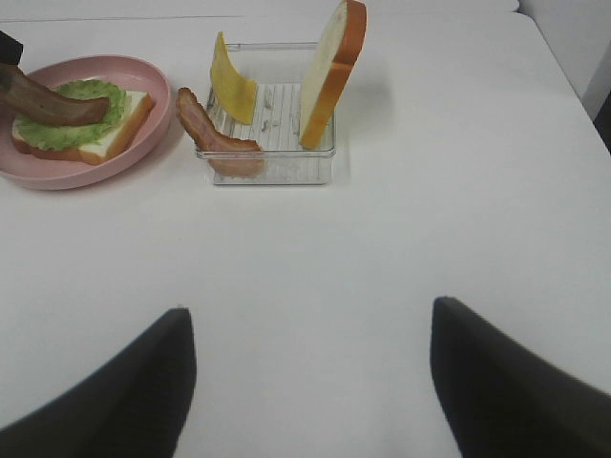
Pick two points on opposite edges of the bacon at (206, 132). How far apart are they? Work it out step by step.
Actual span ≈ 9.4 cm
Endpoints: (177, 109), (257, 173)
Span in pixels = √((257 - 177)² + (173 - 109)²) = 102 px
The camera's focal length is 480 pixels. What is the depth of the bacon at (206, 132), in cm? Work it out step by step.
Depth = focal length · actual span / span in pixels = 480 · 9.4 / 102 = 44.2 cm
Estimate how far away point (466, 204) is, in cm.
44.7
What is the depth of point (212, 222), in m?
0.446
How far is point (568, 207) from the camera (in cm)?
43.9
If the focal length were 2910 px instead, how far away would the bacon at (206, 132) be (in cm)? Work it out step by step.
Depth = focal length · actual span / span in pixels = 2910 · 9.4 / 102 = 268.2 cm
